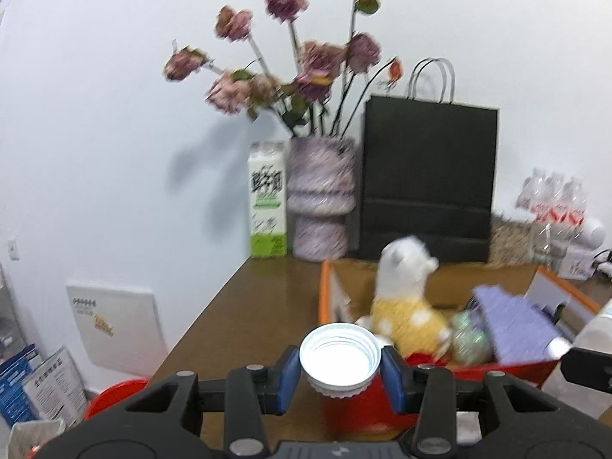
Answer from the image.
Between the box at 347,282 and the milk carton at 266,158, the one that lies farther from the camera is the milk carton.
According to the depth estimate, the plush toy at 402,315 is 32.8 cm from the camera.
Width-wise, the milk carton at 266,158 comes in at 7.2 cm.
